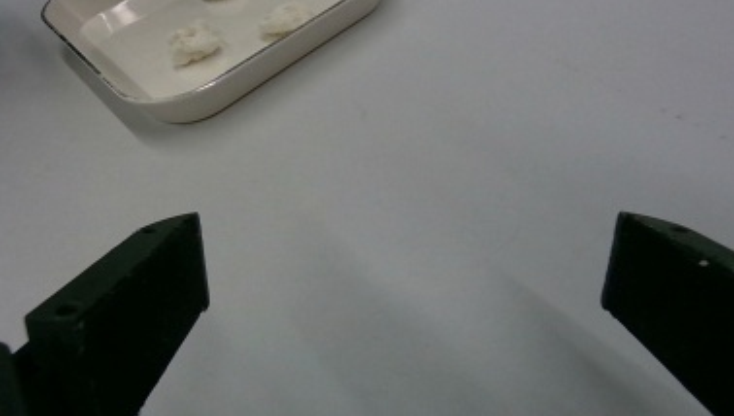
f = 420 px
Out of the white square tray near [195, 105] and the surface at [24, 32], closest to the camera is the white square tray near [195, 105].
